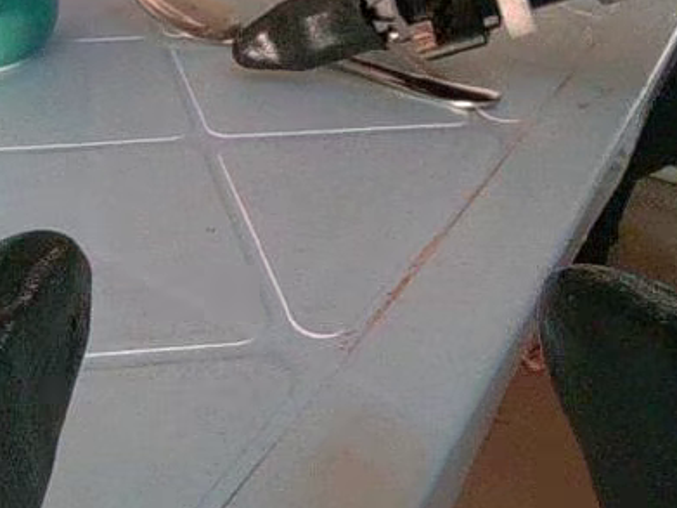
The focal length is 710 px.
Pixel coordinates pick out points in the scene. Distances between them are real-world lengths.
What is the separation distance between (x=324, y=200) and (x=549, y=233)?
0.071 metres

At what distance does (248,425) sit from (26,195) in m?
0.119

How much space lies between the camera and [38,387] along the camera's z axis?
3.04 inches

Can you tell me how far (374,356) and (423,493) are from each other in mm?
38

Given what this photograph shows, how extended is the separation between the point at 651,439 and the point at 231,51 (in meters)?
0.276

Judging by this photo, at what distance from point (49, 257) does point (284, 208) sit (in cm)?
14.0

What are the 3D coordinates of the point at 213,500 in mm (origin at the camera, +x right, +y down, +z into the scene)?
(-26, 50, 143)

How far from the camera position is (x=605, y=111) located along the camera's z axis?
0.949 ft

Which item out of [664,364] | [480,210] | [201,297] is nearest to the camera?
[664,364]

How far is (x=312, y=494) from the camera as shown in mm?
145

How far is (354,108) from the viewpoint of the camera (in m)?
0.280

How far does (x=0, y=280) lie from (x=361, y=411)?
10.2cm

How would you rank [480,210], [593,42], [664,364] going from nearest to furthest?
1. [664,364]
2. [480,210]
3. [593,42]

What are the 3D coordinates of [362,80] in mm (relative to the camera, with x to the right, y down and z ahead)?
(10, -74, 299)

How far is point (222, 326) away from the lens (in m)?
0.181

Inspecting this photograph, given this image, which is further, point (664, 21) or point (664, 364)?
point (664, 21)

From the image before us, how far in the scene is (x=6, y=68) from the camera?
294 millimetres

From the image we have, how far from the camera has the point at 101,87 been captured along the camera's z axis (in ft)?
0.935

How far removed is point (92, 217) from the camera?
0.701 ft

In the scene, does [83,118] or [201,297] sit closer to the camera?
[201,297]

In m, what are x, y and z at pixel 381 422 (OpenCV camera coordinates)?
(0.009, 0.038, 0.162)

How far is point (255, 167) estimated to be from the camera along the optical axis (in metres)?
0.242

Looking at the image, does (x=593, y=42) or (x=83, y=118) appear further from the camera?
(x=593, y=42)
